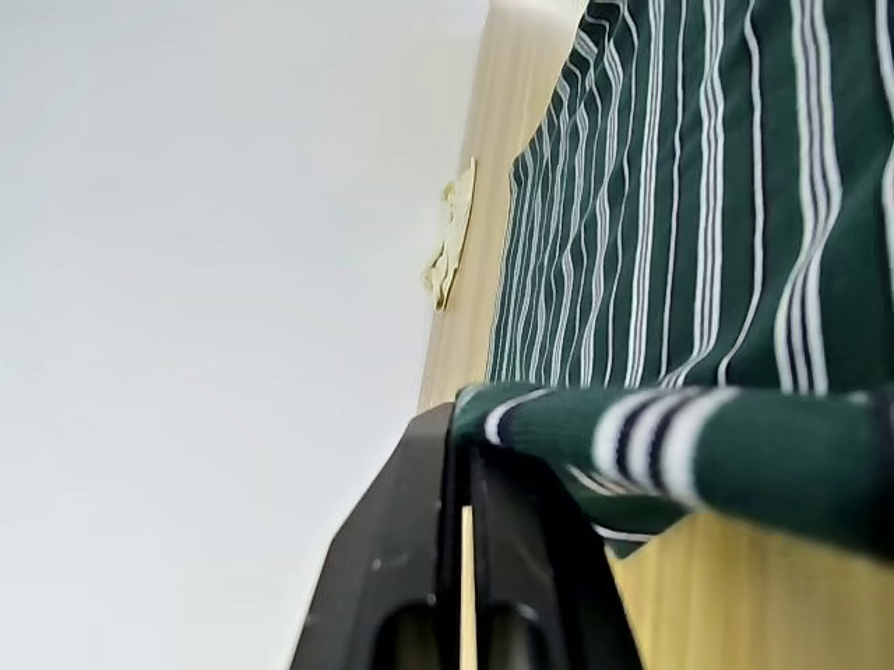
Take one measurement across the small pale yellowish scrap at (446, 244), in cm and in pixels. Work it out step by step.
True size ≈ 20.1 cm
Opposite edges: (433, 302), (464, 171)
Apparent size = √((464 − 433)² + (302 − 171)²) = 135 px
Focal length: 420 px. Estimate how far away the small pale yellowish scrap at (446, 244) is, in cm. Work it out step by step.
Distance from the camera = focal length × true size / apparent size = 420 × 20.1 / 135 = 62.5 cm
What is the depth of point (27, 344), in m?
0.541
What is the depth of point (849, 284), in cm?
9.3
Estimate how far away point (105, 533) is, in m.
0.532
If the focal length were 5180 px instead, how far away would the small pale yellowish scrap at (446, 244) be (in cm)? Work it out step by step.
Distance from the camera = focal length × true size / apparent size = 5180 × 20.1 / 135 = 771.2 cm
